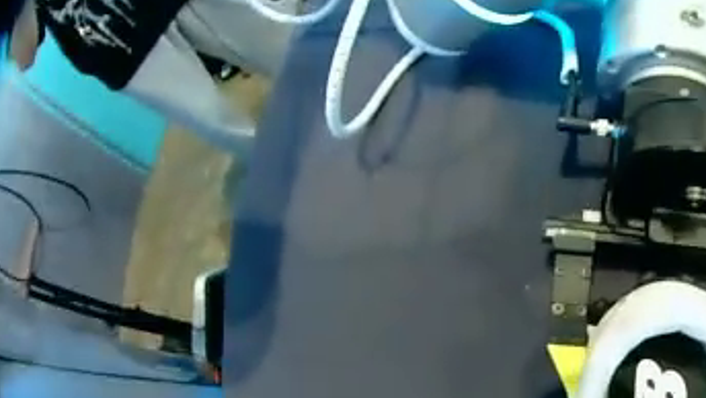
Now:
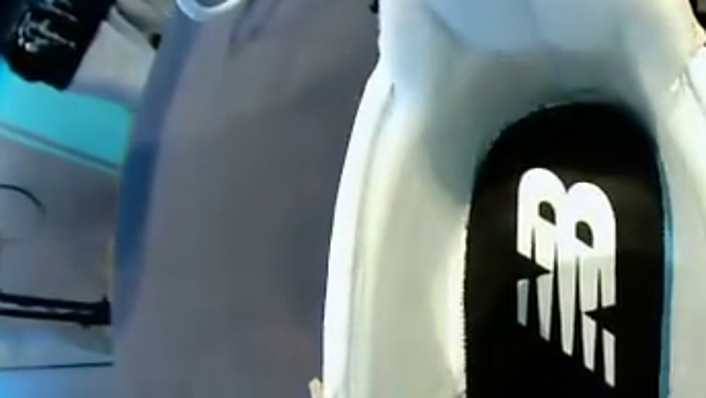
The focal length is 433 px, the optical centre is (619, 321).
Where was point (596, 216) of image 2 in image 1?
[676, 390]
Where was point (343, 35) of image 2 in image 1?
[481, 199]
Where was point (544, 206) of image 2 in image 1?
[649, 381]
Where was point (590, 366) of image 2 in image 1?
out of view
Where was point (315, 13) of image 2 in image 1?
[448, 163]
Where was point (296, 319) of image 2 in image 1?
out of view
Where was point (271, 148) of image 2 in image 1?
[426, 281]
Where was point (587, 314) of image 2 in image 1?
out of view
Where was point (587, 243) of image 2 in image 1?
out of view
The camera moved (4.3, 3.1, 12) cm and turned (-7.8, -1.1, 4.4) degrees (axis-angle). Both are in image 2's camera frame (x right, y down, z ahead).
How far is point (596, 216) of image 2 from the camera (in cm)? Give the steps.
Match in image 1: (676, 390)
Lens distortion: small
Corrected for the turn = (676, 390) rotated by (7.8, 1.1, -4.4) degrees = (687, 326)
Parallax in y = 326 - 216 = 110 px
Pixels from centre = 326 - 321 = 5 px
Depth = (focal length × move down - pixels from centre × move ahead) / parallax = (433 × 3.1 - 5 × 12) / 110 = (1342.3 - 60) / 110 = 1282.3 / 110 = 11.7 cm
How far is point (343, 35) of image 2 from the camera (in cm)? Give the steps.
Match in image 1: (481, 199)
Lens distortion: too large to triangulate
Depth ≈ 15.2 cm
